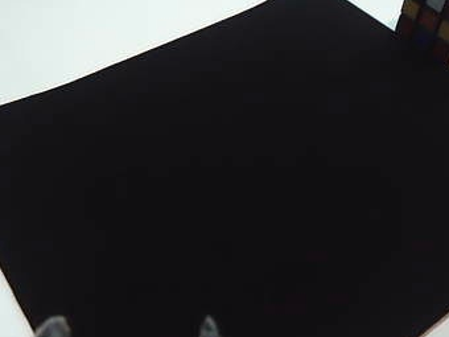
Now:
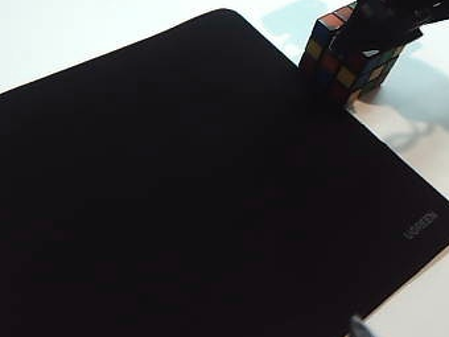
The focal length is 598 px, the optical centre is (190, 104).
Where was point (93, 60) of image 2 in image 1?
[179, 39]
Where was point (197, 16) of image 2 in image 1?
out of view
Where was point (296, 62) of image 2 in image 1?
[393, 27]
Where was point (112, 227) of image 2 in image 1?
[210, 189]
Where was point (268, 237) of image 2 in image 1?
[376, 195]
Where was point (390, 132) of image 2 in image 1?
out of view
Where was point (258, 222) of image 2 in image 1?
[363, 181]
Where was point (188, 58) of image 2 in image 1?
[277, 31]
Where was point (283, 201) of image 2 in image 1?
[389, 161]
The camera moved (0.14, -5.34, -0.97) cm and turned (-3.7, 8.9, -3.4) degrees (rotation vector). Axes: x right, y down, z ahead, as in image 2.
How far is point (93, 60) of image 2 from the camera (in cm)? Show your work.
In image 1: (179, 39)
Lens distortion: small
With the camera's turn undone = (179, 39) rotated by (3.7, -8.9, 3.4) degrees = (90, -5)
Parallax in y = -5 - 60 = -65 px
Pixels from centre = -5 - 104 = -109 px
Depth = (focal length × move down - pixels from centre × move ahead) / parallax = (598 × (-5.34) - (-109) × (-0.97)) / (-65) = (-3193.32 - 105.73) / (-65) = -3299.05 / (-65) = 50.8 cm
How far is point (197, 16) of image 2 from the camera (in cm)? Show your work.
In image 1: out of view, so can't triangulate
Depth ≈ 56.2 cm
